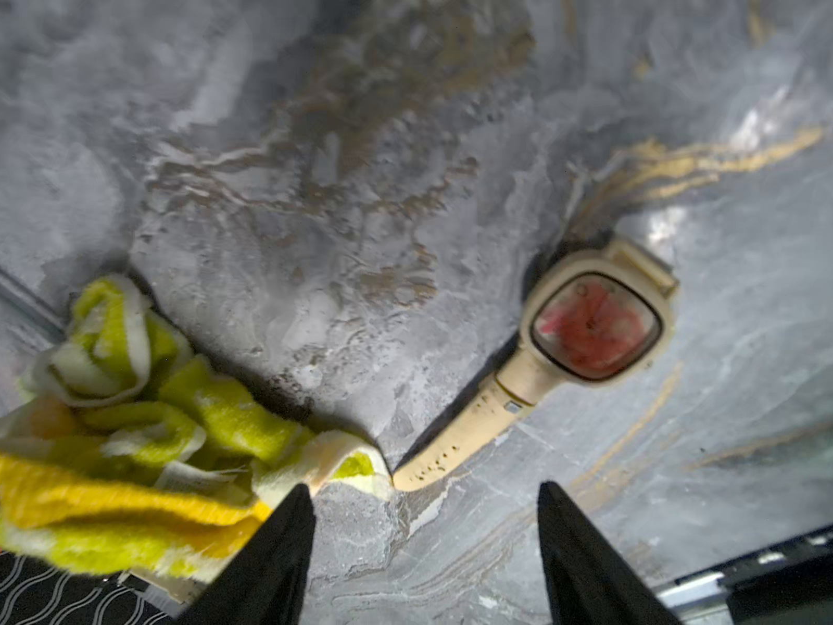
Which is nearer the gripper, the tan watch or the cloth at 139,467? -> Considering the cloth at 139,467 and the tan watch, the one nearest the gripper tips turns out to be the tan watch.
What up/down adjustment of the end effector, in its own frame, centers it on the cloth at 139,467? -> The TCP, moving up or down in the gripper frame to center on the cloth at 139,467, needs to go 1.1 inches down.
